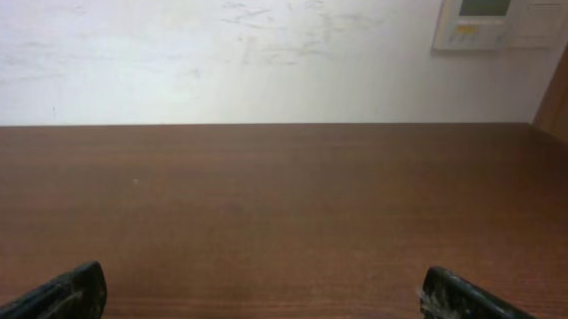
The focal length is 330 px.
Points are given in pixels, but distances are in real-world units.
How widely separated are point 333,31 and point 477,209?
0.351 meters

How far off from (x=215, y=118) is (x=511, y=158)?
0.507 meters

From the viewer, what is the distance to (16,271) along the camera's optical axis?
29.7 cm

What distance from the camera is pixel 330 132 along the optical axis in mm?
607

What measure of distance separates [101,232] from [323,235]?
0.248 m

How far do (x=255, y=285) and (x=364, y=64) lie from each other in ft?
1.449

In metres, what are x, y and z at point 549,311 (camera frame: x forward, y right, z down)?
(0.292, 0.229, 0.132)

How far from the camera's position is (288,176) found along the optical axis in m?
0.469

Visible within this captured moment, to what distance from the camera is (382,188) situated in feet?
1.482

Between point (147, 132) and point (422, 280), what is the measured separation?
492mm

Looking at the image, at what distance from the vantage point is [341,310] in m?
0.281

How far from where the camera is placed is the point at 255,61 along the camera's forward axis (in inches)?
22.54

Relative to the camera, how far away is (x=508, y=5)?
0.555 meters

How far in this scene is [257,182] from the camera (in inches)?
17.80

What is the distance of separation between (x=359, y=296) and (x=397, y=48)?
1.469 ft

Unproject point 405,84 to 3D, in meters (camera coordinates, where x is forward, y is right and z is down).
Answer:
(0.616, 0.223, -0.139)

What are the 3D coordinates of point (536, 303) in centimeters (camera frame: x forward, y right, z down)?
(29.8, 22.4, 12.8)

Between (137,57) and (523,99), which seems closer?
(137,57)

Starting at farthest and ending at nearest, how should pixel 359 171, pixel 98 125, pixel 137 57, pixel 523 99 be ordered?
pixel 523 99
pixel 98 125
pixel 137 57
pixel 359 171

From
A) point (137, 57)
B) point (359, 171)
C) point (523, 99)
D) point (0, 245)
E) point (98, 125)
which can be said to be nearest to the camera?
point (0, 245)

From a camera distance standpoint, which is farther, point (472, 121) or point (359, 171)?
point (472, 121)

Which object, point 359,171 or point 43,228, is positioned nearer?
point 43,228

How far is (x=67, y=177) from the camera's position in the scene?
0.443 meters
